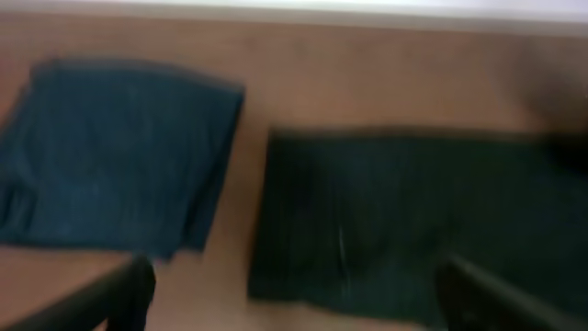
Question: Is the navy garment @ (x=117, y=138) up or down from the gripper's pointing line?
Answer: In the gripper's frame, the vertical direction toward the navy garment @ (x=117, y=138) is down.

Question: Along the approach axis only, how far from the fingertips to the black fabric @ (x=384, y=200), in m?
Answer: The approach-axis offset between the TCP and the black fabric @ (x=384, y=200) is 0.265m.

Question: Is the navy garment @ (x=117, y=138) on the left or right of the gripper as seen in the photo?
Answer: The lateral correction needed for the navy garment @ (x=117, y=138) is to the left.

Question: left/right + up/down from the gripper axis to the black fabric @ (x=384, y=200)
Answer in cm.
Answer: To line the gripper up with the black fabric @ (x=384, y=200) in its own frame, it should move 11.6cm right and 14.4cm down.

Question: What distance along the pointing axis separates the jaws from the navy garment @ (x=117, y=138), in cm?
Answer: The approach depth from the fingertips to the navy garment @ (x=117, y=138) is about 26.5cm.

